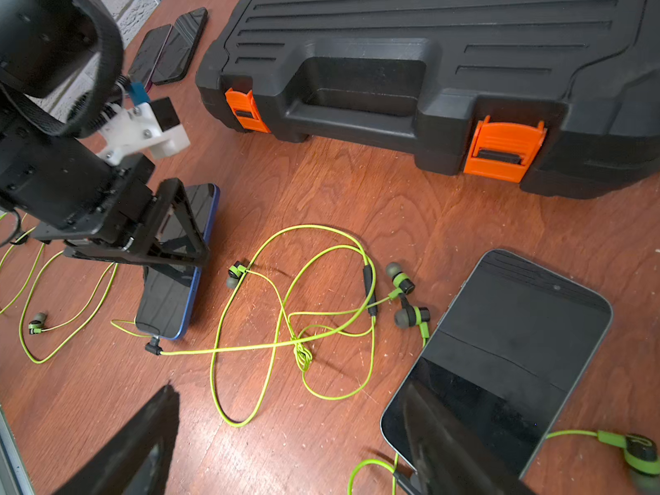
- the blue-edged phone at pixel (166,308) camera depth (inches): 9.8
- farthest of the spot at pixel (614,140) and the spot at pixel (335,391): spot at pixel (335,391)
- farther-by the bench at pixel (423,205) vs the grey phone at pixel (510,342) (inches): 1.9
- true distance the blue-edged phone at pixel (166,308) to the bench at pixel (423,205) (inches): 9.8
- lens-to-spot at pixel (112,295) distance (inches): 11.6
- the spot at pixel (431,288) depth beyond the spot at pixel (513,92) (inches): 2.1
